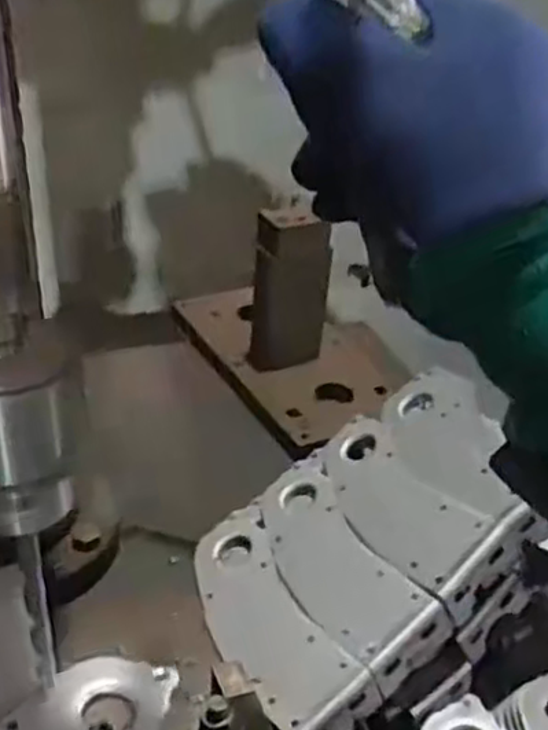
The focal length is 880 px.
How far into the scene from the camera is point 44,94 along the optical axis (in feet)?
3.877

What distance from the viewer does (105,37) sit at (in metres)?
1.163

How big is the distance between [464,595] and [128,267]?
35.24 inches

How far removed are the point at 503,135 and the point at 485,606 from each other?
14.91 inches

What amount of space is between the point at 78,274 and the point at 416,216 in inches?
43.08

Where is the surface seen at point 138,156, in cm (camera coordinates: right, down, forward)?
(-18.4, -27.8, 124.9)

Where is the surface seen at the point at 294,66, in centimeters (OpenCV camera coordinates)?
(0.6, -9.0, 28.8)

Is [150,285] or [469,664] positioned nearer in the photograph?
[469,664]

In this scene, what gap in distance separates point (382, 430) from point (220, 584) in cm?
16.9

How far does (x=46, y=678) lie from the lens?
0.371m

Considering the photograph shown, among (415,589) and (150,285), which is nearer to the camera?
(415,589)

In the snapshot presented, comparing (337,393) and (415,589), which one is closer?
(415,589)

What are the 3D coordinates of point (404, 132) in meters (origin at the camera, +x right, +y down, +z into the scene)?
(0.038, -0.066, 0.266)

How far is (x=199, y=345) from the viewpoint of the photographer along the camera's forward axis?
3.144ft

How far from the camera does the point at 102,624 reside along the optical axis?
56.4 cm

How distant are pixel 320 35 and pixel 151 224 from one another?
1036 mm

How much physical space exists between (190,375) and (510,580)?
422 mm

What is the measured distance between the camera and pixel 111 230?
1.295 m

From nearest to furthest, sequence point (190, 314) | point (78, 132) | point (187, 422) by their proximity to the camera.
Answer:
point (187, 422) < point (190, 314) < point (78, 132)

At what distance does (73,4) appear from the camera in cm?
113.2

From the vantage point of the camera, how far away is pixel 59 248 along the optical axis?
1.286 metres

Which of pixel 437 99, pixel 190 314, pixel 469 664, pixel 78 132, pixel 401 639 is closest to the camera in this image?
pixel 437 99

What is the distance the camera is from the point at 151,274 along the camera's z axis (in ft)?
4.351
